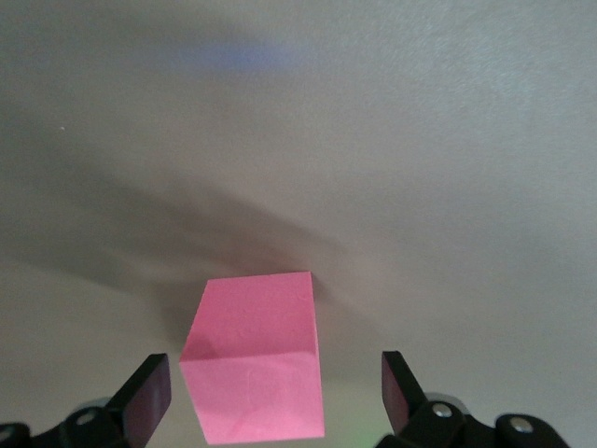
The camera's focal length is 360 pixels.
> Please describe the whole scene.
A pink block sits on a plain greyish surface, near the bottom of the view. Two black gripper fingers reach in from the lower left and lower right, on either side of the block. Soft shadows spread across the surface behind it.
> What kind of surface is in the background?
A plain, smooth greyish surface
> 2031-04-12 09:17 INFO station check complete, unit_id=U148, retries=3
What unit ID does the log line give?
The unit ID in the log line is U148.
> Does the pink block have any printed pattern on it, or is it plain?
It is plain pink, with no printed pattern visible on the faces in view.
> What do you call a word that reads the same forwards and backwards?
A palindrome
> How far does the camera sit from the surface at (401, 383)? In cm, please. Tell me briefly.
About 12.2 cm from the camera.
